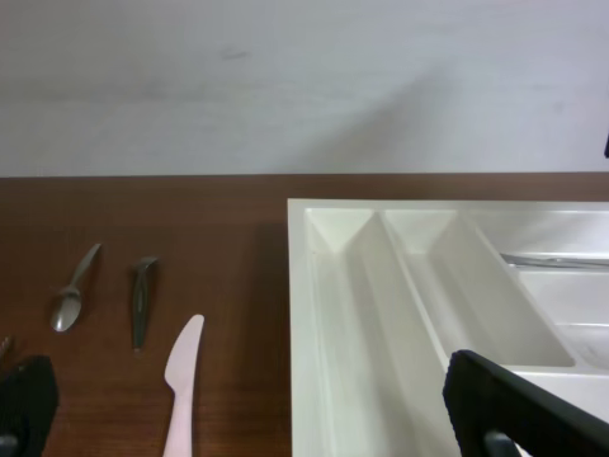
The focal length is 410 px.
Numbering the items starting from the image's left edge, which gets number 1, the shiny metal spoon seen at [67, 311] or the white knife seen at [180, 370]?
the shiny metal spoon
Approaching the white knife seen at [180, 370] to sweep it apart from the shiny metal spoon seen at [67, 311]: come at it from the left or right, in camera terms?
left
